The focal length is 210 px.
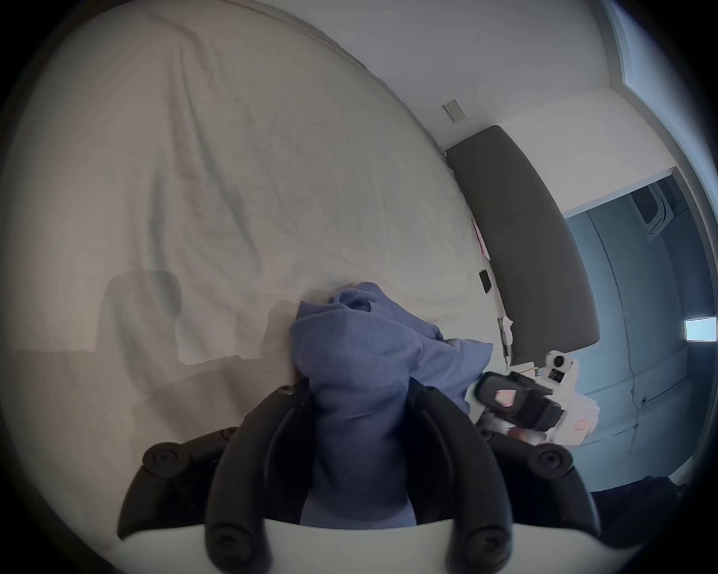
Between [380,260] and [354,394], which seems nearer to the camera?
[354,394]

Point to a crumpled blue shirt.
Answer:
(362,348)

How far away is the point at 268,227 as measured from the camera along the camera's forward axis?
0.13 m

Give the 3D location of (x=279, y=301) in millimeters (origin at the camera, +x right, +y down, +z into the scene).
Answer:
(-49, 8, 126)

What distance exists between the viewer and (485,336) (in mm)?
499

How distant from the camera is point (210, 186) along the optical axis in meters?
0.11

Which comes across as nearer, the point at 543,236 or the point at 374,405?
the point at 374,405

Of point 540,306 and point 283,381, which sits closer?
point 283,381

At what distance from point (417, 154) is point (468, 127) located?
3.503 feet

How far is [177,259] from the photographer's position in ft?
0.28

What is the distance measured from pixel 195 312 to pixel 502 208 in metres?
1.34

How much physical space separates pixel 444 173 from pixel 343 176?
32.48 inches

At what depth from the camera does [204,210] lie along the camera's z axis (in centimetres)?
10.1

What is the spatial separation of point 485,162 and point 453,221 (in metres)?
0.93

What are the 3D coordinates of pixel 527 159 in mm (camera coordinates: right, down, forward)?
(1019, -783, 863)

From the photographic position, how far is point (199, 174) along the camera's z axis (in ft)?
0.33

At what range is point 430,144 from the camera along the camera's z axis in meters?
0.93

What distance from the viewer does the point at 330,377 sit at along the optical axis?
0.09 metres
